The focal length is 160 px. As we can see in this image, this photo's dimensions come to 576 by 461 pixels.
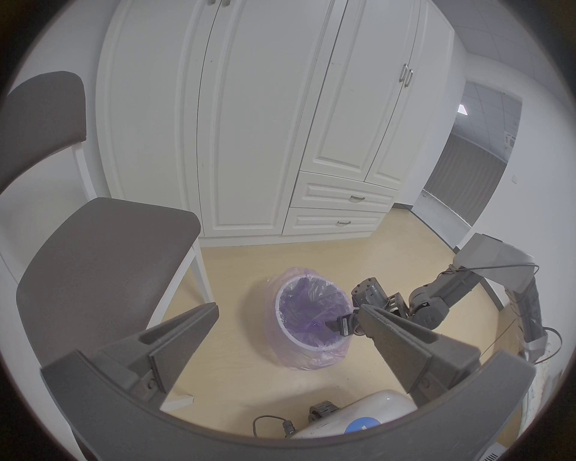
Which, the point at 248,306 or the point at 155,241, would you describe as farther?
the point at 248,306

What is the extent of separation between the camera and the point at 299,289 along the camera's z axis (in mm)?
477

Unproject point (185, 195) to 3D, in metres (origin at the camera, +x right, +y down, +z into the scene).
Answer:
(-0.407, -0.144, 0.539)

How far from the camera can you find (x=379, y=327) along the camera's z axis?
6.2cm

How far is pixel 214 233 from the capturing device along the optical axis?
0.710 m

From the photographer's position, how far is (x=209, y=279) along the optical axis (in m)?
0.633

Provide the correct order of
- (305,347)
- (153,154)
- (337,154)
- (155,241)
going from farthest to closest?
(337,154) → (153,154) → (305,347) → (155,241)

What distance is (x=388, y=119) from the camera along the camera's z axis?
0.561 meters

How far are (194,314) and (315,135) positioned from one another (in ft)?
2.145

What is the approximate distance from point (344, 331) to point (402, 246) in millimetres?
1306

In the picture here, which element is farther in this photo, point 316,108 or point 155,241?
point 316,108

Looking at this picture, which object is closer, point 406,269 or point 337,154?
point 337,154

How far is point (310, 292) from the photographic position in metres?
0.477

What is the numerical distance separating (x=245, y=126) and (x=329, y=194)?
0.501m

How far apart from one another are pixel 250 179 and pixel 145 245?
46.9cm

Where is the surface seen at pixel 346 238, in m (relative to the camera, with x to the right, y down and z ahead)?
(0.429, 0.047, 1.100)

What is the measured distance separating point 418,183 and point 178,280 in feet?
9.144

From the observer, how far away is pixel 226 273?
26.72 inches

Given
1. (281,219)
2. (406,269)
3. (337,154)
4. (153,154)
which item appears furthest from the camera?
(406,269)

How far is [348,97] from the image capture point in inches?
18.30

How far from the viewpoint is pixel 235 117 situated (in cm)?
42.4

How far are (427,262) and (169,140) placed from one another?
1942 millimetres

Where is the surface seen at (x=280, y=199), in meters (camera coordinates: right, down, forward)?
(-0.033, -0.147, 0.706)
